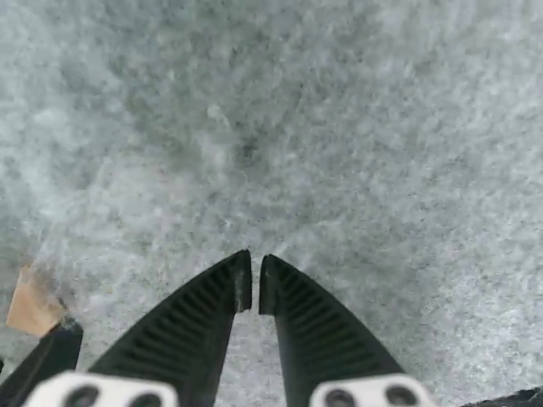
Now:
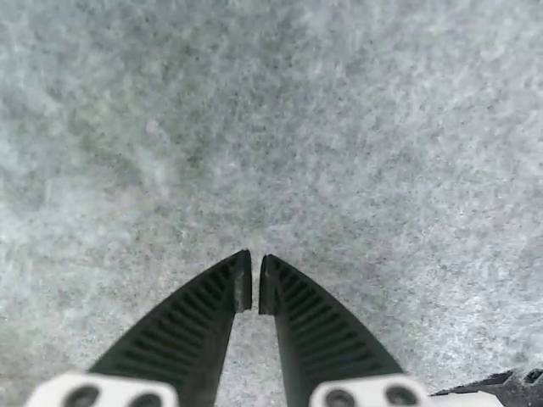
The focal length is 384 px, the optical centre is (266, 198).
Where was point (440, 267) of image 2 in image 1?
[482, 277]
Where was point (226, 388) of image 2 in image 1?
[248, 388]
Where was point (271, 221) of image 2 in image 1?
[318, 218]
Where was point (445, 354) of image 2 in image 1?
[475, 366]
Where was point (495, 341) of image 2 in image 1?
[525, 356]
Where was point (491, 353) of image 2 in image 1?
[521, 368]
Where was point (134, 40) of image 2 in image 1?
[206, 22]
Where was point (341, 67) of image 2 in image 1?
[410, 67]
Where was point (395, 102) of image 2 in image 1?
[460, 106]
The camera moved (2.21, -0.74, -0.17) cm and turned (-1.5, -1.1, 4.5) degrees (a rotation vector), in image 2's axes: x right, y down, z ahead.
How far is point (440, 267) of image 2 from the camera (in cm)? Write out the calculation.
Same point in image 1: (482, 277)
Lens distortion: small
Corrected for the turn = (482, 277) rotated by (1.5, 1.1, -4.5) degrees = (496, 250)
Parallax in x = 496 - 440 = 56 px
Pixels from centre = 496 - 266 = 230 px
Depth = (focal length * move right - pixels from centre * move ahead) / parallax = (384 * 2.21 - 230 * (-0.17)) / 56 = (848.64 - (-39.1)) / 56 = 887.74 / 56 = 15.9 cm
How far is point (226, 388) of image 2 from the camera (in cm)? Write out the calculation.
Same point in image 1: (248, 388)
Lens distortion: small
Corrected for the turn = (248, 388) rotated by (1.5, 1.1, -4.5) degrees = (270, 376)
Parallax in x = 270 - 226 = 44 px
Pixels from centre = 270 - 266 = 4 px
Depth = (focal length * move right - pixels from centre * move ahead) / parallax = (384 * 2.21 - 4 * (-0.17)) / 44 = (848.64 - (-0.68)) / 44 = 849.32 / 44 = 19.3 cm
